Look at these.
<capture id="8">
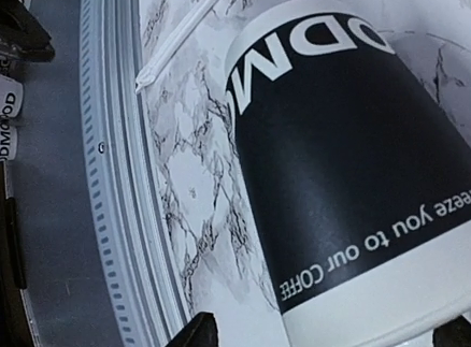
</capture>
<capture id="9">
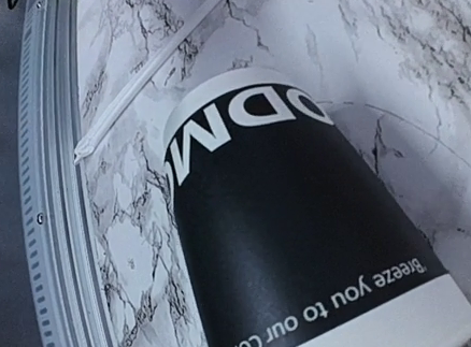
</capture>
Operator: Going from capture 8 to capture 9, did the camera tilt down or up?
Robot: Up
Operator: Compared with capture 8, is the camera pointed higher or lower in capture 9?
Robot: Higher
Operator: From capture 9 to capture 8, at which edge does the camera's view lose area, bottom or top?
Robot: Top
